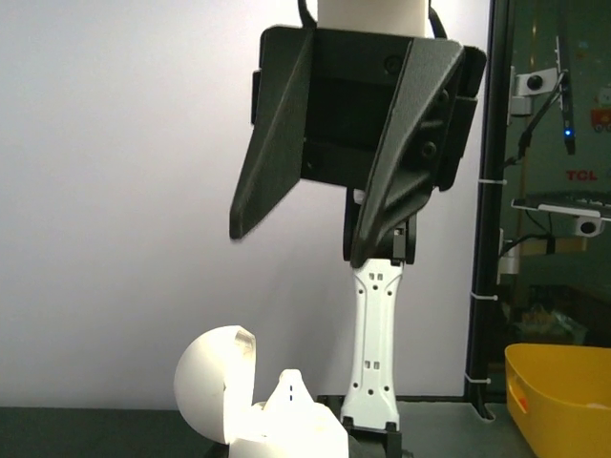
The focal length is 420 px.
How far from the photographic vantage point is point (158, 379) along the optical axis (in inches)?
30.89

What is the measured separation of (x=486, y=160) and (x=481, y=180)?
36mm

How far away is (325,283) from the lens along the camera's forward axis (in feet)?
2.528

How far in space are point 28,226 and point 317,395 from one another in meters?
0.630

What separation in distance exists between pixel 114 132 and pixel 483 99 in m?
0.651

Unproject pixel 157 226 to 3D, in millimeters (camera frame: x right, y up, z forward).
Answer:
(-272, 4, 747)

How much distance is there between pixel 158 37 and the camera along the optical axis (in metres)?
0.703

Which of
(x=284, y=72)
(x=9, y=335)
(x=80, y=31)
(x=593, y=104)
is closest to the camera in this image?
(x=284, y=72)

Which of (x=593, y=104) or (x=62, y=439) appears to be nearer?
(x=62, y=439)

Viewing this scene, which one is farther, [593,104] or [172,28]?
[593,104]

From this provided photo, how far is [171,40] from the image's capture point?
2.312 feet

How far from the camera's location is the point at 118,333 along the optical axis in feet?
2.531

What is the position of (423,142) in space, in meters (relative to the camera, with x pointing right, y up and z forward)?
(0.048, 0.035, 0.172)

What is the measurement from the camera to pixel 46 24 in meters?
0.695

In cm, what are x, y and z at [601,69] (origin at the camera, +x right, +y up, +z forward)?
(162.7, 87.9, 234.3)

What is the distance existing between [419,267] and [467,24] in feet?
1.401

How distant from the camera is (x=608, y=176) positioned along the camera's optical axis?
7.952ft

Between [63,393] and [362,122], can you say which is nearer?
[362,122]

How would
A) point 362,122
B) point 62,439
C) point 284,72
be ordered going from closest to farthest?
point 284,72 → point 362,122 → point 62,439

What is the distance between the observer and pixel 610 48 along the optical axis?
232.7 cm

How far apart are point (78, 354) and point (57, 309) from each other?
0.096 metres

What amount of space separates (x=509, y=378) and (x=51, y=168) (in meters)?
0.887

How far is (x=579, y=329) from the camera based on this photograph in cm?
245.2
